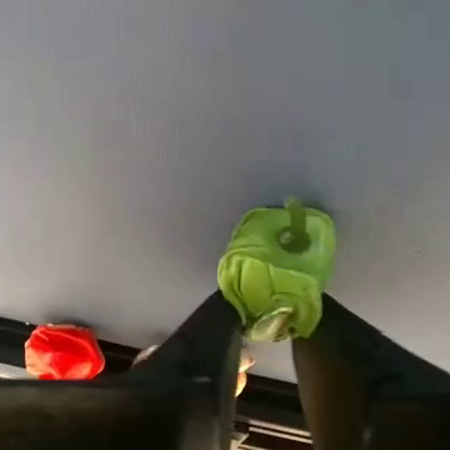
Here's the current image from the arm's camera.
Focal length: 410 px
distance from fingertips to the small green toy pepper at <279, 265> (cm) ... 2.8
